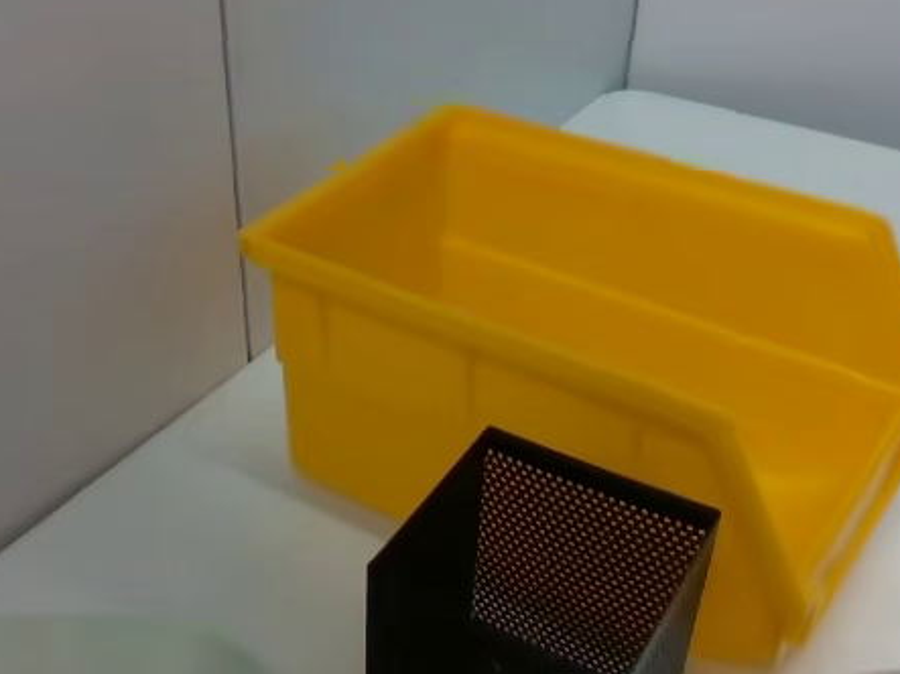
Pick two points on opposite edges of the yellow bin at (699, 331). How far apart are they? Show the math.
Real size ≈ 24.8 cm
Opposite edges: (283, 207), (896, 484)
Size in the image = √((896 − 283)² + (484 − 207)²) = 673 px
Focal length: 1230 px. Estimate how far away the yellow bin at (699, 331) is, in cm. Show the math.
Distance from the camera = focal length × real size / size in the image = 1230 × 24.8 / 673 = 45.3 cm
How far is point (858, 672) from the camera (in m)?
0.430
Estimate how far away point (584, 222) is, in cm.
49.9
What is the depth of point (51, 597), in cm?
46.3
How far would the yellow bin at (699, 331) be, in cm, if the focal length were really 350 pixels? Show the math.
Distance from the camera = focal length × real size / size in the image = 350 × 24.8 / 673 = 12.9 cm
